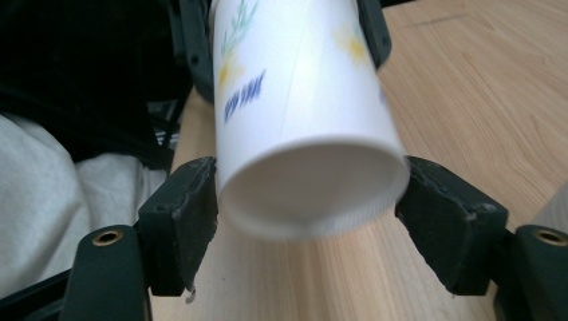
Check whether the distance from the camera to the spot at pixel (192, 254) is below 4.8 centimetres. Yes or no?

No.

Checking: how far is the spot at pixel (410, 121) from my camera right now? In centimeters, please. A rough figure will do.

29 centimetres.

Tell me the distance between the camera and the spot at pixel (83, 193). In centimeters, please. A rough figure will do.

25 centimetres.

